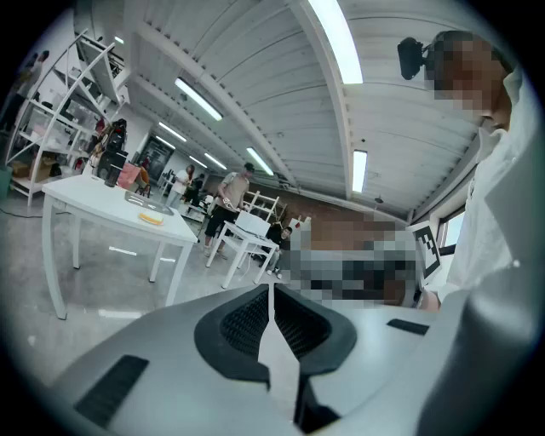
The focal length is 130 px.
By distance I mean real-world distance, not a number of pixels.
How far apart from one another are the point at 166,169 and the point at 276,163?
18.055ft

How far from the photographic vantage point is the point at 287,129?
2.323 meters

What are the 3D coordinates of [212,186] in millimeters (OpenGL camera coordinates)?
(-2725, 1500, -5609)

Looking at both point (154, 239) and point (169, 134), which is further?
point (169, 134)

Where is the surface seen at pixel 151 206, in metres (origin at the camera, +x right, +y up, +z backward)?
(-0.836, 0.088, -0.706)

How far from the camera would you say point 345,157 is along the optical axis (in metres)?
1.995

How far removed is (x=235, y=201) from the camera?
2161 millimetres

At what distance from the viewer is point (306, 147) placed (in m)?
2.634

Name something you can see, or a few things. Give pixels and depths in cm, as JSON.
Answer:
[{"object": "bread", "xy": [152, 219], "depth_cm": 49.3}]

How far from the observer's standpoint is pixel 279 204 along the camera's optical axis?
4.460 m

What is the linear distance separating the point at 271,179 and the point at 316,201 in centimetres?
191.3

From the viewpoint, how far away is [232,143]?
12.791 feet

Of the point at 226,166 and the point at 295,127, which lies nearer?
the point at 295,127

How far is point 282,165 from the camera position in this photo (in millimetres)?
3726

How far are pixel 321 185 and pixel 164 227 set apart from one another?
415.3 cm

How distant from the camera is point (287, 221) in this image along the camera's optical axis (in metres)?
4.303

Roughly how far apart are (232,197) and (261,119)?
1804 mm

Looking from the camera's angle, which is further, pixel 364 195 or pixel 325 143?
pixel 364 195
